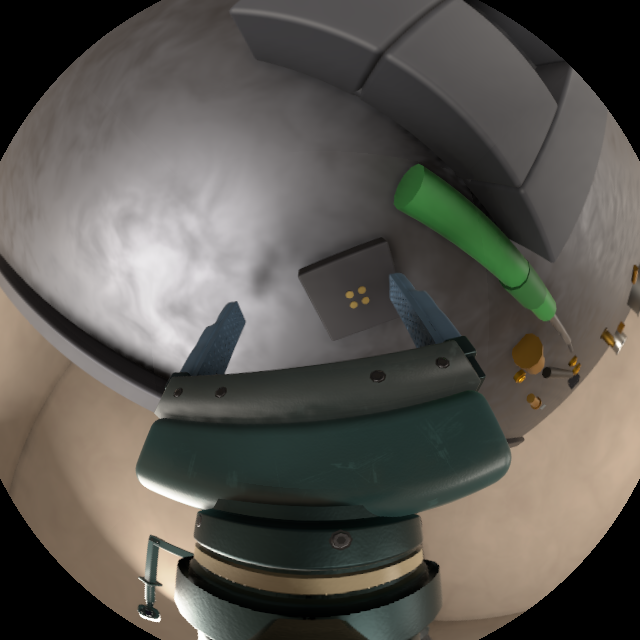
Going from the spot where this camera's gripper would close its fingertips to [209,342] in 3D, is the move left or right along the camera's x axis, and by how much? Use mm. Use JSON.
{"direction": "left", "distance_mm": 59}

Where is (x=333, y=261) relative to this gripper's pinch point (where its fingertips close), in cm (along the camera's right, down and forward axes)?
(1.5, -2.6, -0.4)

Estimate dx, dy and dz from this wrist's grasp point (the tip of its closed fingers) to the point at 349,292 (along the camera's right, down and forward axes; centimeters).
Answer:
(2.7, -0.6, 0.9)

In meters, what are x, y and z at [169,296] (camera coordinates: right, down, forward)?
(-0.144, -0.023, 0.170)

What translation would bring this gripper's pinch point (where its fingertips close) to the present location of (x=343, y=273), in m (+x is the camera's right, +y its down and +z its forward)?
(0.022, -0.018, 0.001)

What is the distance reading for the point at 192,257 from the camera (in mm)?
151

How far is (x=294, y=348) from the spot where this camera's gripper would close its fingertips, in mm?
77

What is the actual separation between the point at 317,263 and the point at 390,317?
77 mm

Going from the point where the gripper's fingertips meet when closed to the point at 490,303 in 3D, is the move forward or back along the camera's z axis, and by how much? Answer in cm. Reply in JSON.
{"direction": "forward", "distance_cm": 3.6}

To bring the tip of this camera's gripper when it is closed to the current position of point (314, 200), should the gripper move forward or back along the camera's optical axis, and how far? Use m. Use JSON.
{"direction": "back", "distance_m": 0.018}

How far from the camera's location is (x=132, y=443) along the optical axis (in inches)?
38.29

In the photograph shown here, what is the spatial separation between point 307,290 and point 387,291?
62mm

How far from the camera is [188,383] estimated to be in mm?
69

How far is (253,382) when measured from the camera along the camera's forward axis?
0.065 m

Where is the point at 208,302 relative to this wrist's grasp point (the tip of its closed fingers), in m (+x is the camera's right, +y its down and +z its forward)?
(-0.096, -0.001, 0.025)

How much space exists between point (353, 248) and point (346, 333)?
73 millimetres

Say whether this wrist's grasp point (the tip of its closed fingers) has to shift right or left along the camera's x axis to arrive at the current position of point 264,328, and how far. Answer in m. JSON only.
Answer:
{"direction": "left", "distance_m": 0.047}

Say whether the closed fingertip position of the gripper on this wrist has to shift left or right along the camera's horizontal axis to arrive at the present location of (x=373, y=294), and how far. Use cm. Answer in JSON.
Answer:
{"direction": "right", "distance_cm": 4.7}

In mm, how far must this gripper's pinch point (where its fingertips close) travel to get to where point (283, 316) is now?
48

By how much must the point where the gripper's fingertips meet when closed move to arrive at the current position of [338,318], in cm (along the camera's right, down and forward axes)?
(2.0, 1.4, 2.4)
